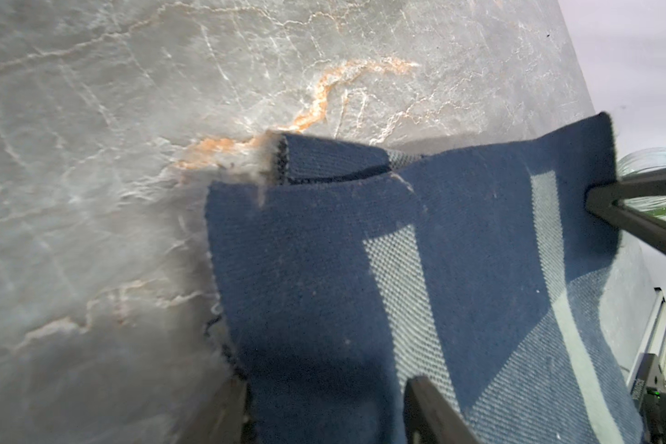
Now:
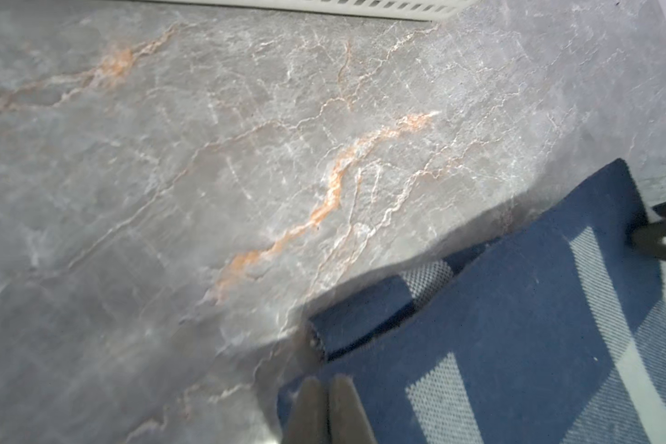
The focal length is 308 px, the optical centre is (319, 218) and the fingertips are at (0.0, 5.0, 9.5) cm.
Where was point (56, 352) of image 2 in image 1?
out of view
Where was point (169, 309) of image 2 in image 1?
[109, 178]
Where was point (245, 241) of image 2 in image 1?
[217, 125]
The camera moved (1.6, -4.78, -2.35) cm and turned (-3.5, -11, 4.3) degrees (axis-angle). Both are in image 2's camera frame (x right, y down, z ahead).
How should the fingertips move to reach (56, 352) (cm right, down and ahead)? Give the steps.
Match in image 1: out of view, so can't triangulate
Estimated depth ≈ 10.9 cm
Right of the camera ≈ -9.3 cm
Down from the camera ≈ 4.5 cm
Offset = (right, down, depth) - fingertips = (-9.3, 4.5, 10.9) - (0.0, 5.0, 9.5) = (-9.3, -0.5, 1.4) cm
Between the fingers? no
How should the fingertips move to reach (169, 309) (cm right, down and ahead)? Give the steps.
Match in image 1: (109, 178)
Lens distortion: small
Without the rotation = (109, 178) rotated by (3.5, 11, -4.3) degrees = (182, 176)
Parallax in y = 176 - 309 = -133 px
Pixels from centre = 176 - 218 = -42 px
Depth = (focal length * move down - pixels from centre * move ahead) / parallax = (308 * (-4.78) - (-42) * (-2.35)) / (-133) = (-1472.24 - 98.7) / (-133) = -1570.94 / (-133) = 11.8 cm
Right of the camera ≈ -5.8 cm
Down from the camera ≈ 3.3 cm
Offset = (right, down, depth) - fingertips = (-5.8, 3.3, 11.8) - (0.0, 5.0, 9.5) = (-5.8, -1.7, 2.3) cm
Between the fingers? no
